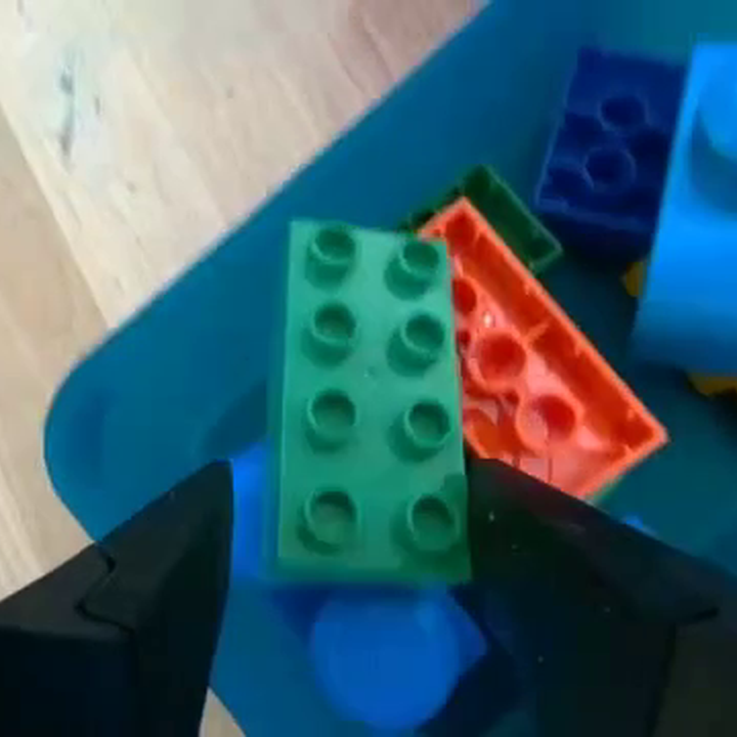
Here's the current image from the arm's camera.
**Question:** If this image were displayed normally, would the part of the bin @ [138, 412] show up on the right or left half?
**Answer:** left

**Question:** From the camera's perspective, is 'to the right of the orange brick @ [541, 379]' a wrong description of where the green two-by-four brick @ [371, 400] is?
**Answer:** yes

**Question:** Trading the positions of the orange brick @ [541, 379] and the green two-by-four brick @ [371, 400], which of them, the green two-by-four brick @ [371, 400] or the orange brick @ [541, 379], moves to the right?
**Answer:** the green two-by-four brick

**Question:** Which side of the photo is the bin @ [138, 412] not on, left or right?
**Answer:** right

